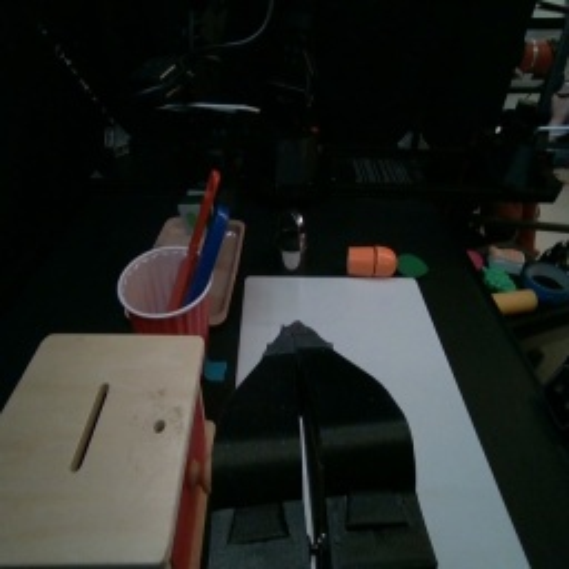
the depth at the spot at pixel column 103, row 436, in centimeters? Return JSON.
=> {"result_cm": 24.2}
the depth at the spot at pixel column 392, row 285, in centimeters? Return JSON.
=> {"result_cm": 55.8}
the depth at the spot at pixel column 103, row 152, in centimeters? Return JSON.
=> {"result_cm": 71.0}
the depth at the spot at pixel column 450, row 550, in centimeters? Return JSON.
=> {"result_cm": 31.8}
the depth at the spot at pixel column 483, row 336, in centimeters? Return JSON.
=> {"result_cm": 50.4}
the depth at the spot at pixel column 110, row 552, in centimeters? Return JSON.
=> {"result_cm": 19.8}
